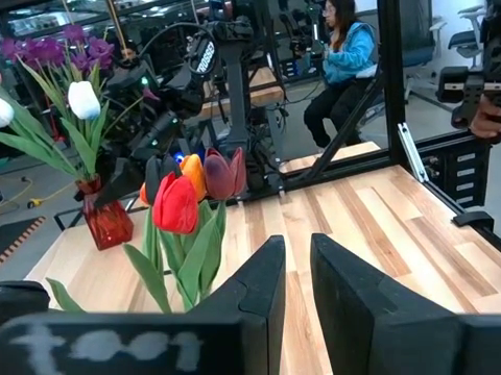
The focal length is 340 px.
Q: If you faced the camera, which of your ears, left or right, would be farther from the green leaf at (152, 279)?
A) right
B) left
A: B
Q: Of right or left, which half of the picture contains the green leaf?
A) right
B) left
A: B
